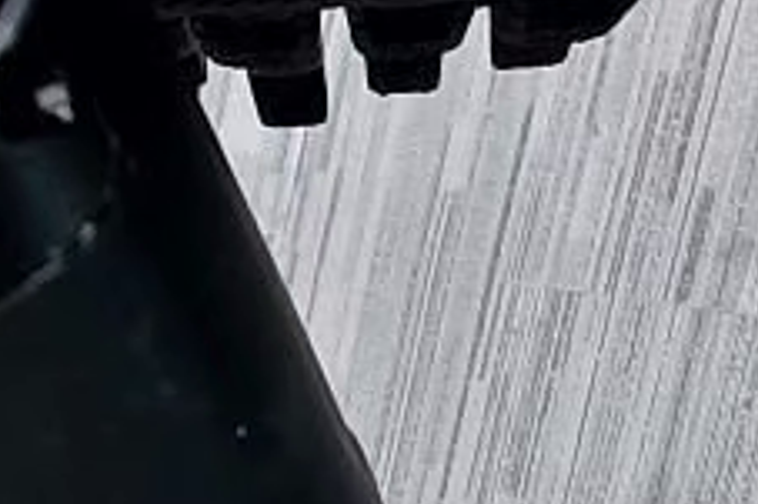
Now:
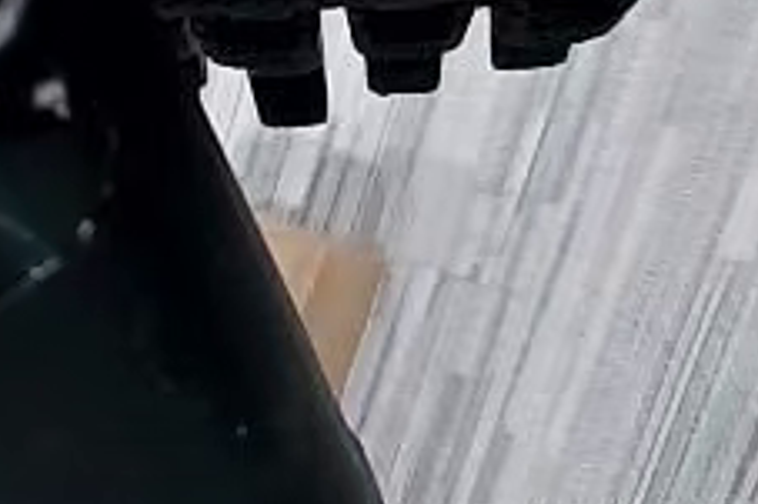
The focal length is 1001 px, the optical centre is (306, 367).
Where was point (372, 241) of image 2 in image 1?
hidden
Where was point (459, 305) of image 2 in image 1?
hidden
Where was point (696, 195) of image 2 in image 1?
[430, 150]
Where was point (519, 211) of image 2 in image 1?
[305, 188]
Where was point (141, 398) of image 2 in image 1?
on the gripper
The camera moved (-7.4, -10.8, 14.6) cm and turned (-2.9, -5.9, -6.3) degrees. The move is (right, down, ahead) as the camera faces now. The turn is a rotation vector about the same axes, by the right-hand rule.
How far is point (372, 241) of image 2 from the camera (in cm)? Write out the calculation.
In image 1: hidden, so can't triangulate
Depth ≈ 131.2 cm
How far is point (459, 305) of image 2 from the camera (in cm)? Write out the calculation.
In image 1: hidden, so can't triangulate
Depth ≈ 112.7 cm
